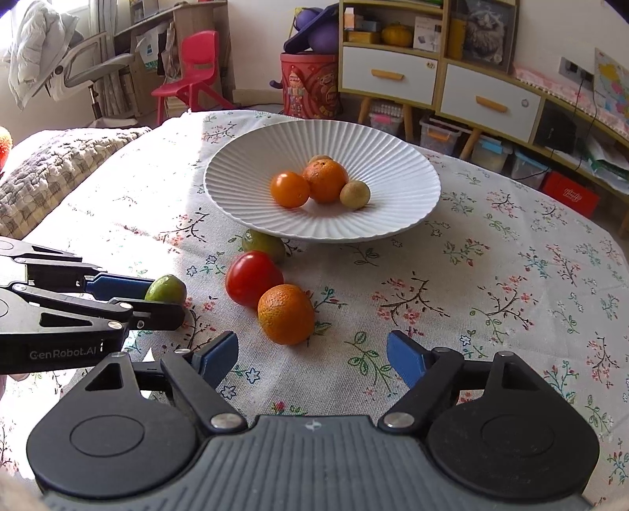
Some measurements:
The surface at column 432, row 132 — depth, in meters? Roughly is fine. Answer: Estimated at 1.00 m.
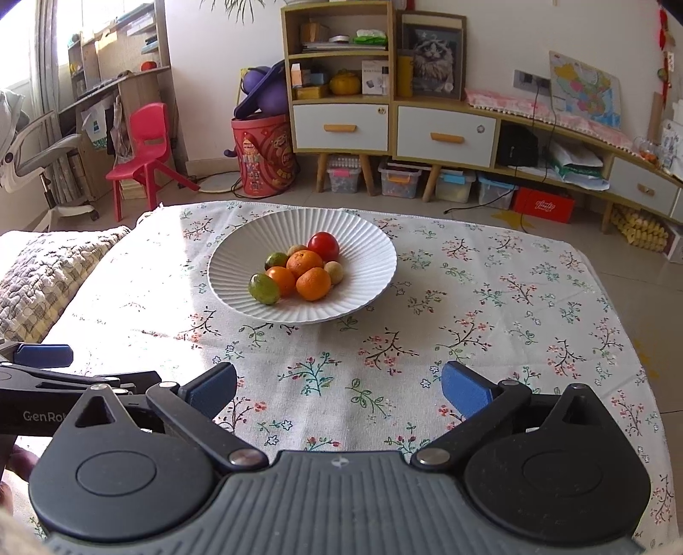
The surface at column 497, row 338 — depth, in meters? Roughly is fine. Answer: Estimated at 0.30 m.
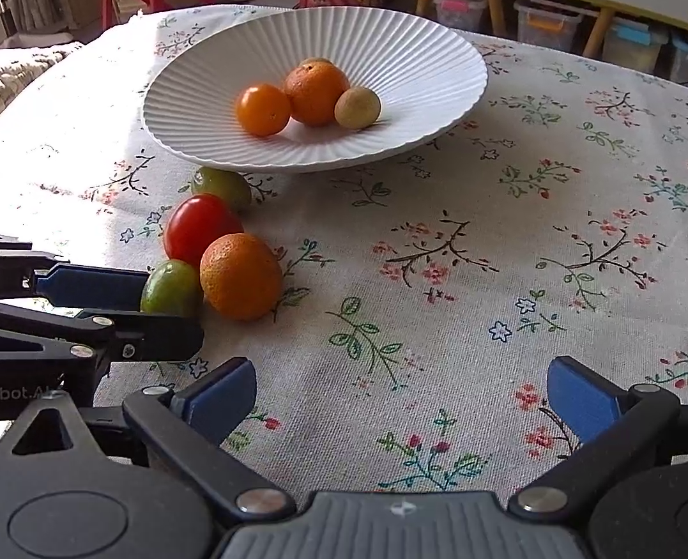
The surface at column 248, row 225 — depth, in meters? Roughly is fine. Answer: Estimated at 0.24 m.
